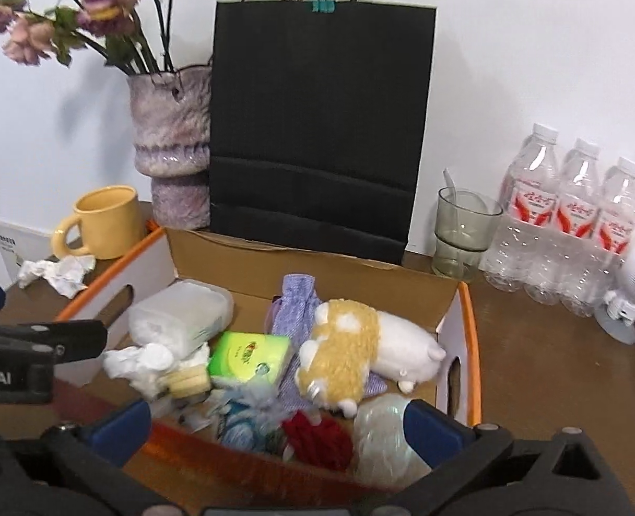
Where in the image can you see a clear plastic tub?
(178, 317)

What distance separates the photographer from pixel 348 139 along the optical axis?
1.341ft

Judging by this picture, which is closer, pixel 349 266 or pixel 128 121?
pixel 349 266

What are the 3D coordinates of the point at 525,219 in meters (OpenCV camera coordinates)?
(0.259, -0.055, 0.435)

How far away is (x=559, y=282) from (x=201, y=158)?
51.8 cm

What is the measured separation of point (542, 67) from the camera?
15.13 inches

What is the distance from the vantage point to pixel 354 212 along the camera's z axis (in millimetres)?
446

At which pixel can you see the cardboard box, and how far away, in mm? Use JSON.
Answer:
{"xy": [453, 325], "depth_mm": 351}

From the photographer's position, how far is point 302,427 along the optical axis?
0.243 metres

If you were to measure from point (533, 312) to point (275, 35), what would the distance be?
0.460 meters

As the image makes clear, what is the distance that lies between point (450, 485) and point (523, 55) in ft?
1.641

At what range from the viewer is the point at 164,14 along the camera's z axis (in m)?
0.476

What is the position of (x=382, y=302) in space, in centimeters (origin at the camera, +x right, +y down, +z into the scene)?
(6.7, 4.5, 39.5)

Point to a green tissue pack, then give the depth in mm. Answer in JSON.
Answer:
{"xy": [249, 356], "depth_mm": 307}

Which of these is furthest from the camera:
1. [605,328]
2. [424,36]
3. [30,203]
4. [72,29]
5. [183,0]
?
[30,203]

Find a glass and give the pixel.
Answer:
(463, 234)

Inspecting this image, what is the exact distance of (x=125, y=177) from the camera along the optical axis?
26.93 inches

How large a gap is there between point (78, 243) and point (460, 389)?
0.527 meters

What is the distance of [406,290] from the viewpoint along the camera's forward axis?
1.251 ft

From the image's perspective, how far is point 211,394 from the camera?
286 mm

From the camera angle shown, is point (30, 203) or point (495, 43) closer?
point (495, 43)

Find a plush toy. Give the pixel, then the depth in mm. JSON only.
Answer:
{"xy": [345, 351], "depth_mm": 292}
